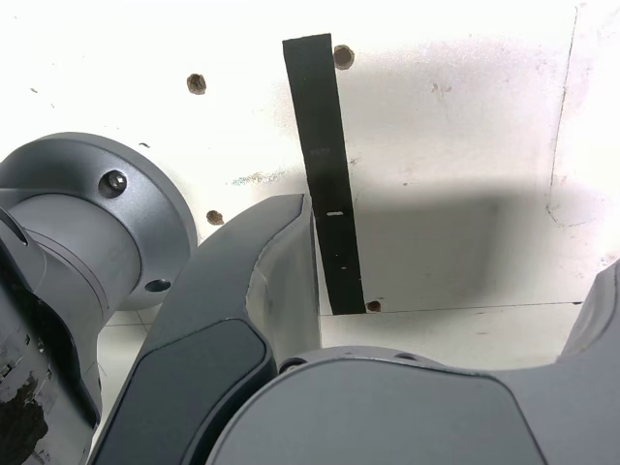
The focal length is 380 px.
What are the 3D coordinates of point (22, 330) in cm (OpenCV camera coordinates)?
(-9.3, 3.2, 12.3)

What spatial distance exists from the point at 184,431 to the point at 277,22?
5.79 inches

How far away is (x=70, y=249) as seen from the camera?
0.523ft

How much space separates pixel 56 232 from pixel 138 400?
129mm

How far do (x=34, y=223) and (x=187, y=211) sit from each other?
0.216 feet

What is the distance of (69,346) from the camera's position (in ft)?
0.458

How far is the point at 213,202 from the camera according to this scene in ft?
0.640

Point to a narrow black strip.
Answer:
(326, 174)

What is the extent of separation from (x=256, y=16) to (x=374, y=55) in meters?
0.050

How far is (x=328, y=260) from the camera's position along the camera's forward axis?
0.680ft

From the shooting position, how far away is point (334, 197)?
18.8 cm

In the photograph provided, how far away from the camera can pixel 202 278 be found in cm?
8.8

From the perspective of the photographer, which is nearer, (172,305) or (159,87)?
(172,305)

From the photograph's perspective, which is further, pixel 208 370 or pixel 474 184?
pixel 474 184

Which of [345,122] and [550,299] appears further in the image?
[550,299]

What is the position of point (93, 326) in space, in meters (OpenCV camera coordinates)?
(-0.090, 0.040, 0.159)

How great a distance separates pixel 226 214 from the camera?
198 mm

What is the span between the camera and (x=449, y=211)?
0.610 feet
